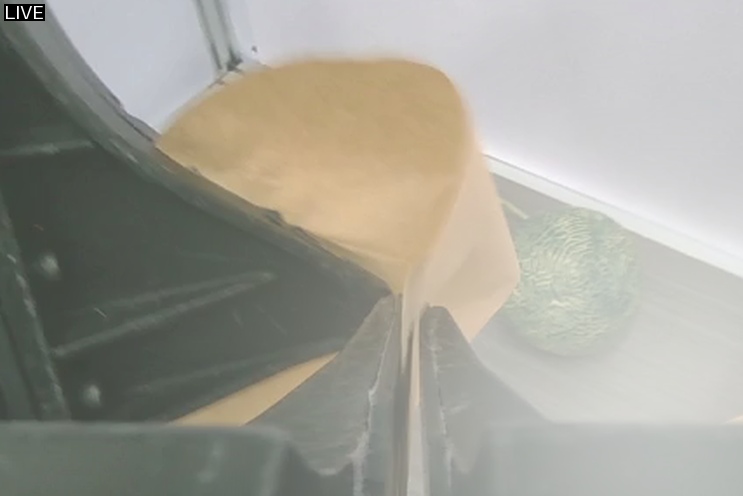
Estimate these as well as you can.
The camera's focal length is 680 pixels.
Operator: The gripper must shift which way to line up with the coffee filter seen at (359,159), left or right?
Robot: I'd say left.
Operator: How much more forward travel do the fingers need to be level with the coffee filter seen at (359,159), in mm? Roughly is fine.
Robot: Around 36 millimetres to go.
